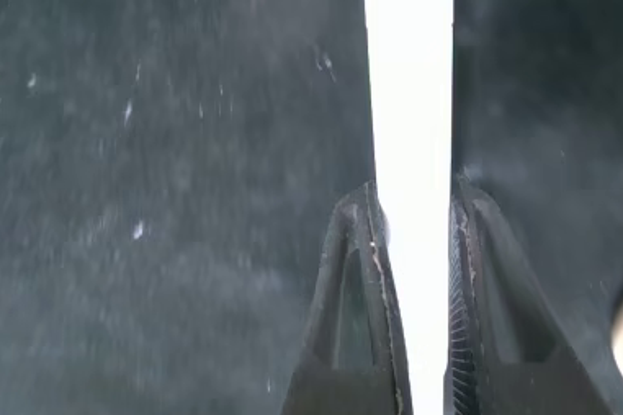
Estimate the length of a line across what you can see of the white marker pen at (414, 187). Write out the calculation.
Real size: about 1.4 cm
Edges: (376, 187), (448, 187)
Size in the image = 448 - 376 = 72 px
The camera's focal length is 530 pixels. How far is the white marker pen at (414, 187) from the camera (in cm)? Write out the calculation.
Depth = focal length * real size / size in the image = 530 * 1.4 / 72 = 10.3 cm
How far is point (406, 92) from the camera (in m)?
0.10
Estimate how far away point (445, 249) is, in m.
0.11
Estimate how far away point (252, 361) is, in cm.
15.3
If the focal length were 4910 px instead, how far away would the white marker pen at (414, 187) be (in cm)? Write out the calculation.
Depth = focal length * real size / size in the image = 4910 * 1.4 / 72 = 95.5 cm
